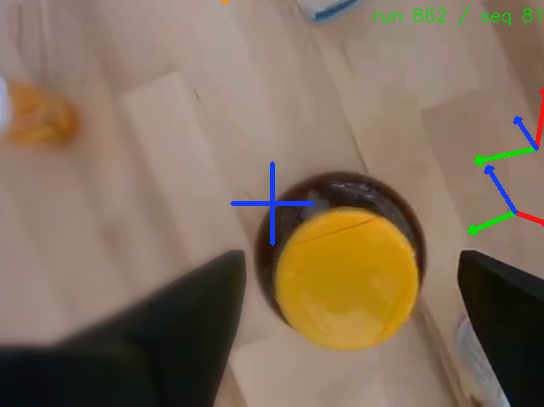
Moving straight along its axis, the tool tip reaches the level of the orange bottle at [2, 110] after 3.7 inches.
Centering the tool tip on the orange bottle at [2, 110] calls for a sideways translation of 6.6 inches left.
